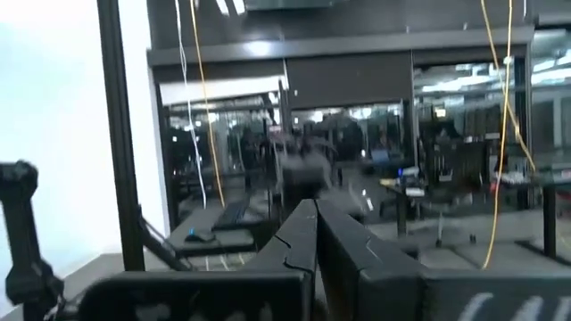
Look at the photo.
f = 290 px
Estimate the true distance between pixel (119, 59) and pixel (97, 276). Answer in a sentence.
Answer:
A string stretched from pixel (119, 59) to pixel (97, 276) would measure 3.13m.
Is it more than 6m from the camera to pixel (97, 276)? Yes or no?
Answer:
No
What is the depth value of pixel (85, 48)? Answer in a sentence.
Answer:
From the lens, pixel (85, 48) is about 2.86m away.
